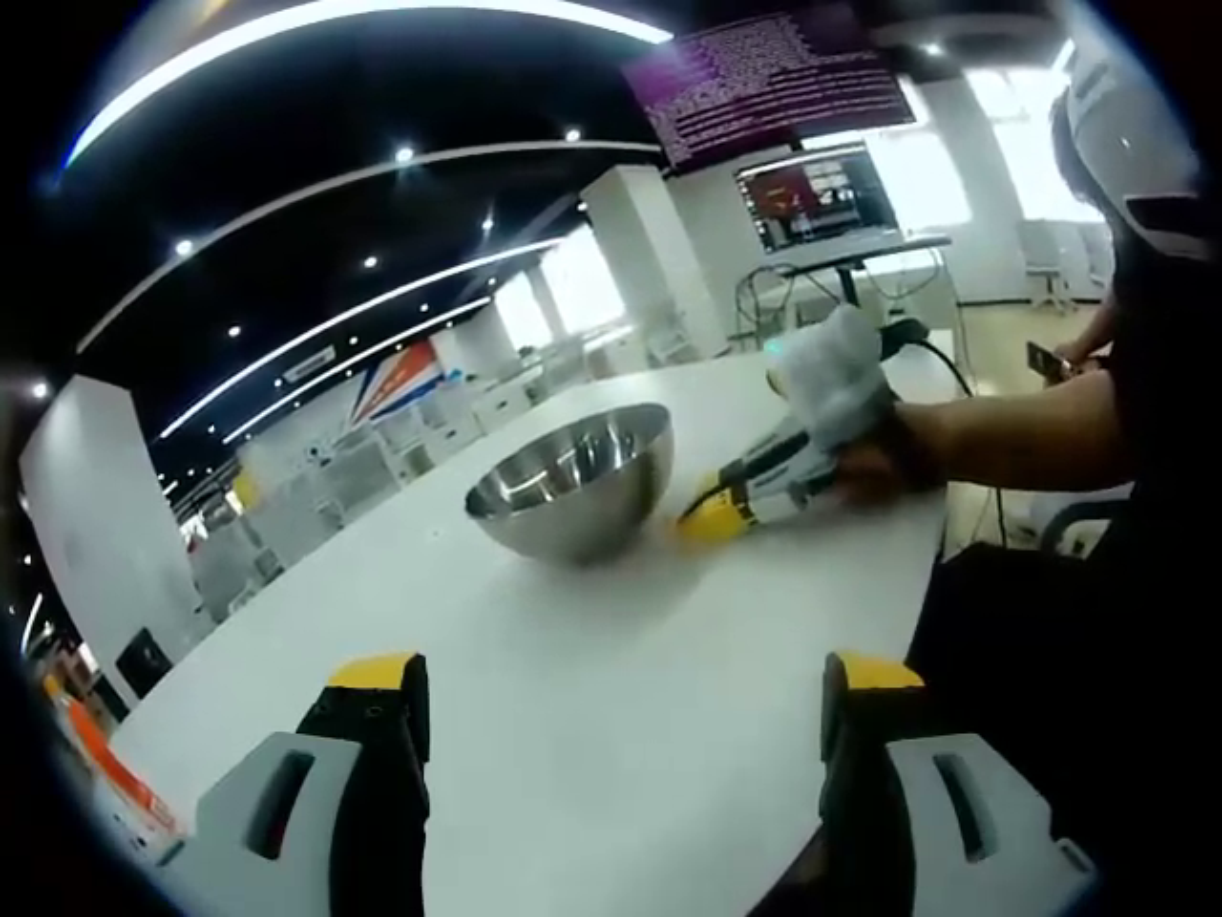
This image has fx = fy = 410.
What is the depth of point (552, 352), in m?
2.86
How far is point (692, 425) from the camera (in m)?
0.59
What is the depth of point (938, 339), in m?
0.52
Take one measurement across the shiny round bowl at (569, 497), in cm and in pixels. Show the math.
Real size ~ 15.8 cm
Edges: (492, 537), (673, 447)
Size in the image = sqrt((673 - 492)**2 + (537 - 447)**2) = 202 px
